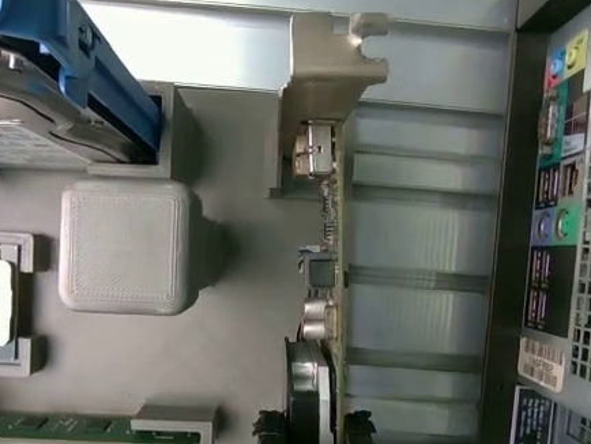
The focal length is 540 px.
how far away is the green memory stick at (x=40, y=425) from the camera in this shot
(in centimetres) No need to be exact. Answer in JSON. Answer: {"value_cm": 23}
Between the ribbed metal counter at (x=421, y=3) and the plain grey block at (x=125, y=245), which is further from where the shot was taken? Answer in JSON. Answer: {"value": "ribbed metal counter"}
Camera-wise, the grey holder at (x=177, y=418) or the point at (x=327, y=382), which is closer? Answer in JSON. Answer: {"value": "point at (x=327, y=382)"}
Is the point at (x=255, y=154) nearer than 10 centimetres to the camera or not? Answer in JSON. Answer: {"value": false}
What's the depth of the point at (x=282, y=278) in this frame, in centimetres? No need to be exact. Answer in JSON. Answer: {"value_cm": 25}
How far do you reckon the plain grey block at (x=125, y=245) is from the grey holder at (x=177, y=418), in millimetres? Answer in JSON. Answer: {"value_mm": 143}
